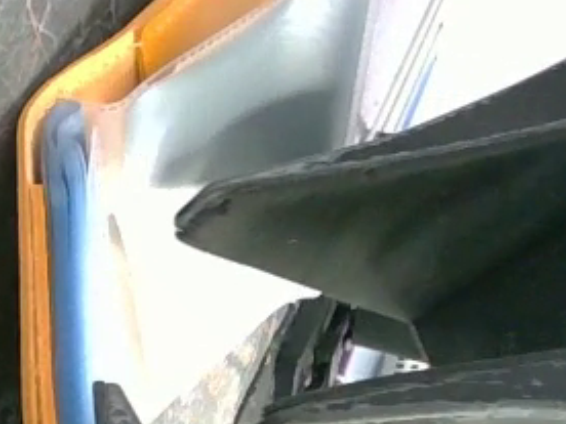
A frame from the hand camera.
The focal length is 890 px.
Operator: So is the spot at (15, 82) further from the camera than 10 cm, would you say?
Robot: Yes
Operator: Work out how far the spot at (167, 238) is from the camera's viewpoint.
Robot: 17.8 cm
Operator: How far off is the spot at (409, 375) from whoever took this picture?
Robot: 14.8 cm
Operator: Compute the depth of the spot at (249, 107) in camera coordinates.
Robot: 17.8 cm
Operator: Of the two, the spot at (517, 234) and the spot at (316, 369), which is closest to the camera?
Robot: The spot at (517, 234)
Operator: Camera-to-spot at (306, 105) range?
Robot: 19.0 cm
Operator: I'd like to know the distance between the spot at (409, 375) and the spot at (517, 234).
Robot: 6.5 cm
